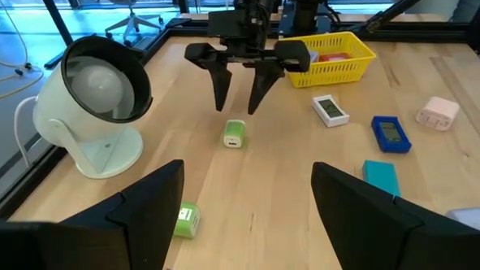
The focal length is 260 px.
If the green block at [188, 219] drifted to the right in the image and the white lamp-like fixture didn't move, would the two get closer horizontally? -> no
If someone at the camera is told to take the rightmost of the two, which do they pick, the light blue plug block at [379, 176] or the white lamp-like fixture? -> the light blue plug block
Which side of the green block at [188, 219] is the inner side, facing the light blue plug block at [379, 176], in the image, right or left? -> right
